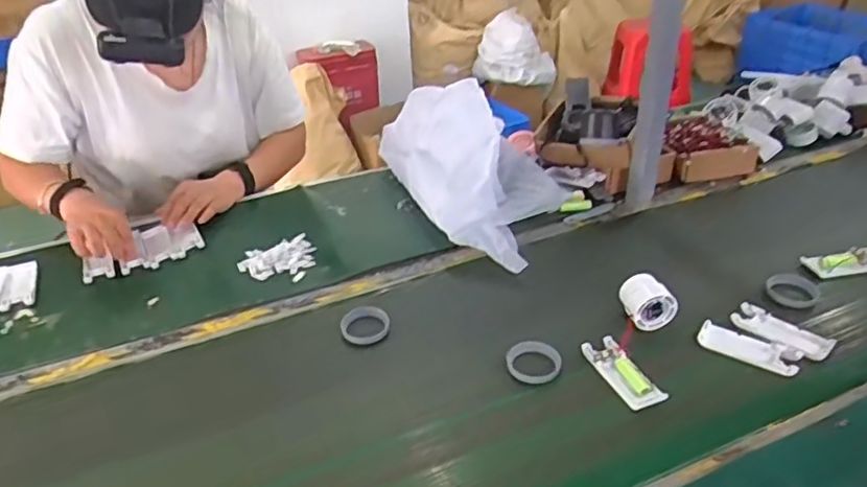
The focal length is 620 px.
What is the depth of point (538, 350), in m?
0.723
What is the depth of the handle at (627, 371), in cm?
69.8
